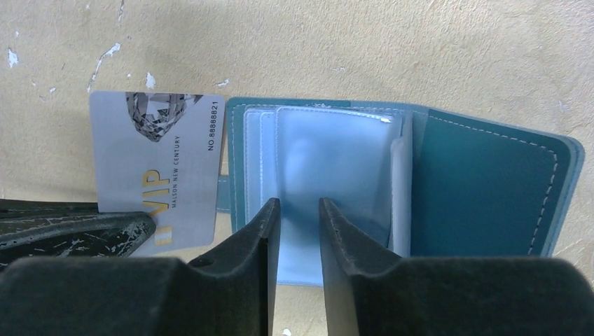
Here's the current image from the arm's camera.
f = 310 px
fingertip plane to the card at column 157, row 129: 18 millimeters.
left or right the card at column 157, row 129: Left.
